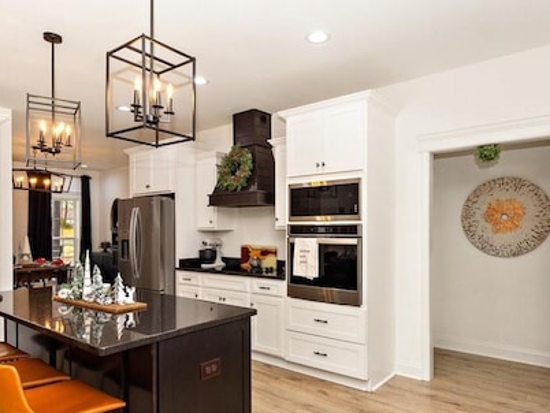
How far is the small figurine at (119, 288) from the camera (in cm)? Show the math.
Opposite edges: (118, 272), (119, 304)
Physical size ≈ 18.5 cm
Apparent size = √((119 - 118)² + (304 - 272)²) = 32 px
Focal length ≈ 420 px
Distance from the camera = focal length × physical size / apparent size = 420 × 18.5 / 32 = 242.8 cm
